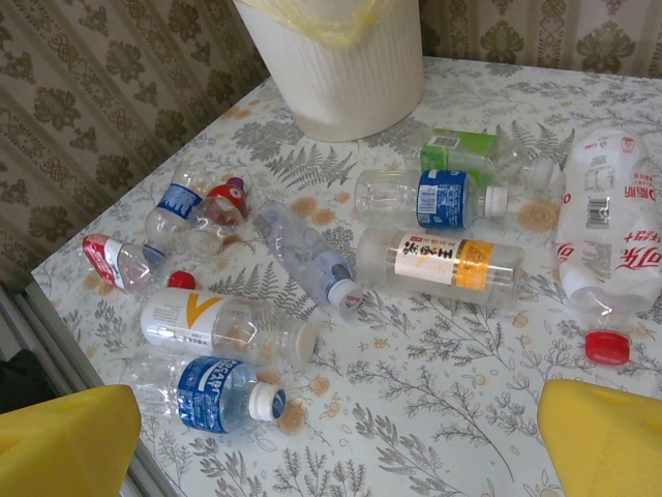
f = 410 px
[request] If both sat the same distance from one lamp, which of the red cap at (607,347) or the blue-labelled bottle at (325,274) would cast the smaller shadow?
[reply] the red cap
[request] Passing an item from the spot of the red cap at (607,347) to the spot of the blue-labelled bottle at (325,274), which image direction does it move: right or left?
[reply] left
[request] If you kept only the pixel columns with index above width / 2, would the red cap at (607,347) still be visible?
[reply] yes
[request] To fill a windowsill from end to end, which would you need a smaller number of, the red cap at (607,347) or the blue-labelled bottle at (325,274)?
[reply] the blue-labelled bottle
